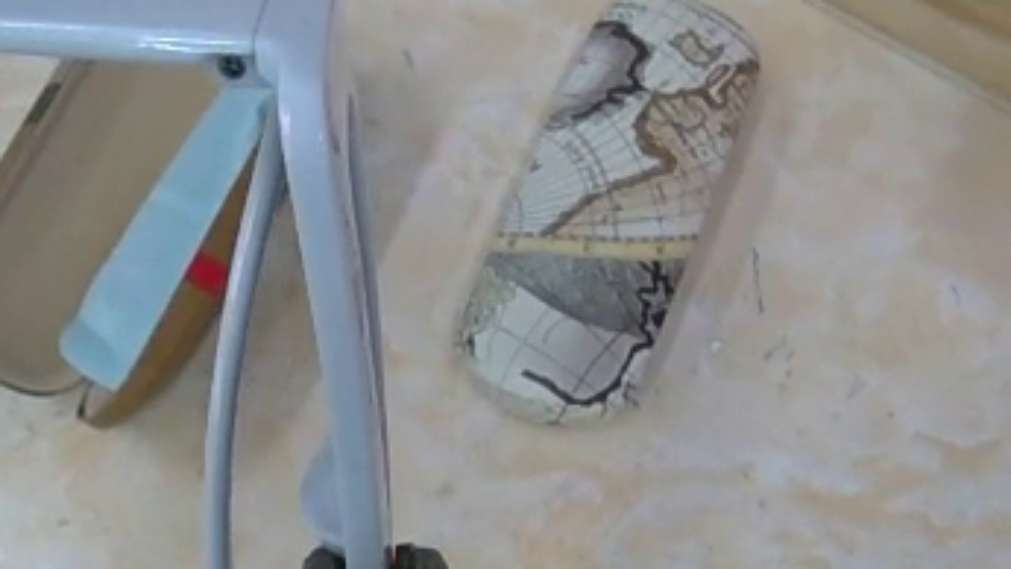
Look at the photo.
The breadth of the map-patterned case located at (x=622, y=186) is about 5.9 cm.
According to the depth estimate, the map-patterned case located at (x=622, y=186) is 36.3 cm from the camera.
